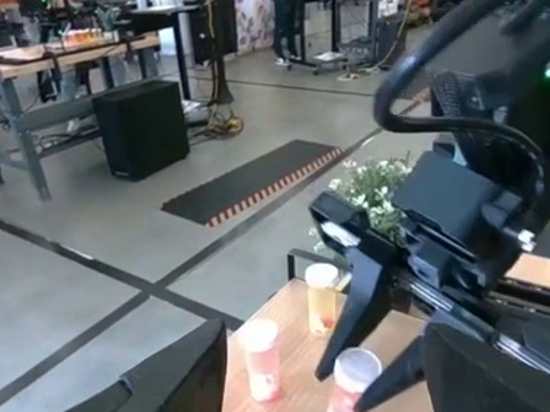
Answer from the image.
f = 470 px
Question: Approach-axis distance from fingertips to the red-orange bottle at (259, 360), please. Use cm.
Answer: 19.2 centimetres.

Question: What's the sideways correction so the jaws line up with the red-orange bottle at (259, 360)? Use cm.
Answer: Left by 3.4 centimetres.

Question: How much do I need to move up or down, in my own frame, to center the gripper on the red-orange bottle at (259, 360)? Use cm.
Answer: Down by 12.2 centimetres.

